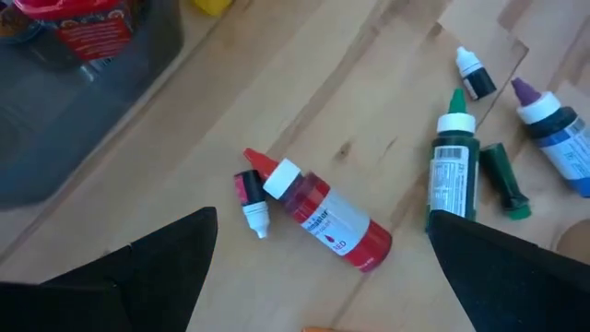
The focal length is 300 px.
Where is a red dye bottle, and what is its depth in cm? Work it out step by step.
Pixel: (336, 222)
Endpoints: (244, 151), (383, 258)
Apparent size = √((383 - 244)² + (258 - 151)²) = 175 px
Physical size ≈ 12.1 cm
Depth = focal length × physical size / apparent size = 300 × 12.1 / 175 = 20.7 cm
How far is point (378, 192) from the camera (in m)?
0.241
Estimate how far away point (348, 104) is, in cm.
24.6
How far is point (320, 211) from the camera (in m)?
0.199
